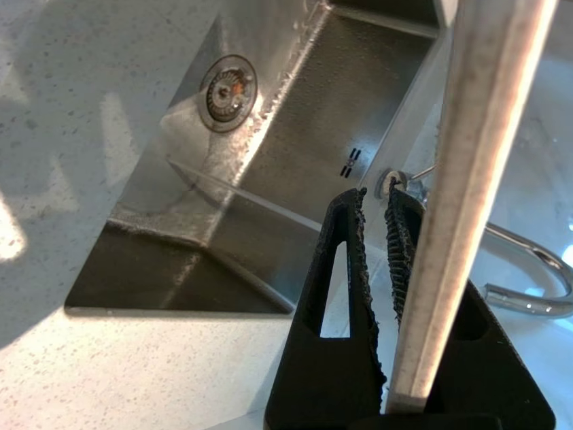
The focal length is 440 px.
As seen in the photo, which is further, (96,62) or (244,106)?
(244,106)

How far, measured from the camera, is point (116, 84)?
11.25 inches

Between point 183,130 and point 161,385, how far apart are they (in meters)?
0.342

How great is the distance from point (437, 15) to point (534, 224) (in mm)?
361

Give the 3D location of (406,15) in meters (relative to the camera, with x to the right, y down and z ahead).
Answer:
(0.193, -0.323, 0.693)

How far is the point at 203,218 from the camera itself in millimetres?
730

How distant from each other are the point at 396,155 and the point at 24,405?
0.604m

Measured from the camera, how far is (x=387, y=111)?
69.8 cm

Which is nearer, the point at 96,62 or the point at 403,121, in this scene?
the point at 96,62

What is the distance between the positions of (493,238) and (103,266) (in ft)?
1.738

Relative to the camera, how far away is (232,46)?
64.6 centimetres

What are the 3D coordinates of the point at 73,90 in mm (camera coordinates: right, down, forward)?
(-121, -71, 266)

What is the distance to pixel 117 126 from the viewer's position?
298mm

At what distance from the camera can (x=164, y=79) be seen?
311 mm

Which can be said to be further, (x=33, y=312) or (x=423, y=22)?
(x=423, y=22)

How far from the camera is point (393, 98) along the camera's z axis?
2.292ft

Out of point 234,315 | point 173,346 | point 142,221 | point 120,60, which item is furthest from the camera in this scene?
point 142,221

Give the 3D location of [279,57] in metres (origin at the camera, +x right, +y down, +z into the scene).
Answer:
(-0.011, -0.260, 0.731)

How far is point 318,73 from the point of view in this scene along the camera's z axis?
0.760 metres

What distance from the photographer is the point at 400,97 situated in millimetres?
696

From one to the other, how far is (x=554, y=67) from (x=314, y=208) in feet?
1.573

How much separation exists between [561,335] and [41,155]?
2.245 feet

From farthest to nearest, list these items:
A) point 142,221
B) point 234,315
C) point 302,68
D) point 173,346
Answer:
point 302,68 > point 142,221 > point 234,315 > point 173,346
